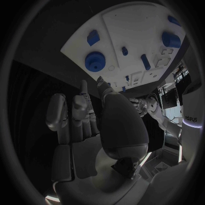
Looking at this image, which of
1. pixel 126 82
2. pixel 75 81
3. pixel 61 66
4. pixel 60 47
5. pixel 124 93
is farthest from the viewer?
pixel 124 93

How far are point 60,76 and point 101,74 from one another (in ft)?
0.551

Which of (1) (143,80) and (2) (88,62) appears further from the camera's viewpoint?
(1) (143,80)

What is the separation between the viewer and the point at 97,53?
0.416 feet

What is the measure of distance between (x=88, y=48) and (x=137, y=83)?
1.047 feet

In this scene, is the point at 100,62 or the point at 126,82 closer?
the point at 100,62

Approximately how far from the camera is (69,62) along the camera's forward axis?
14.7 cm

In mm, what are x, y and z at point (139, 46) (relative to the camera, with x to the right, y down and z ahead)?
(98, -114, 99)

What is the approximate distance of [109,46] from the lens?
0.117m

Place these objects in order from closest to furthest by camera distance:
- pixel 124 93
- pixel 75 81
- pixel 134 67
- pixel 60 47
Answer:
pixel 60 47, pixel 134 67, pixel 75 81, pixel 124 93

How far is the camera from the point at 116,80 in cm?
27.0

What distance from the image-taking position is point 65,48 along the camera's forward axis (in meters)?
0.101

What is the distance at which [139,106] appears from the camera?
0.350 meters

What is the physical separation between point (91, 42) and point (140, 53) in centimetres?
13.7

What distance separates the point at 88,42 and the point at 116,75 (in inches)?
6.96

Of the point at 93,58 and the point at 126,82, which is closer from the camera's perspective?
the point at 93,58

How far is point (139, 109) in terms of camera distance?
35.7cm

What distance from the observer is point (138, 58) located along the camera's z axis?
0.133 metres

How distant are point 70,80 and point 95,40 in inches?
7.50

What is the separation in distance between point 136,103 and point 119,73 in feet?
0.753

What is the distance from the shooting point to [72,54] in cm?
12.3

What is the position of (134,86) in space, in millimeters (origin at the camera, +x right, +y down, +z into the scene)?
(236, -87, 355)

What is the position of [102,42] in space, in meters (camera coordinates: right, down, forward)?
(0.004, -0.113, 0.106)
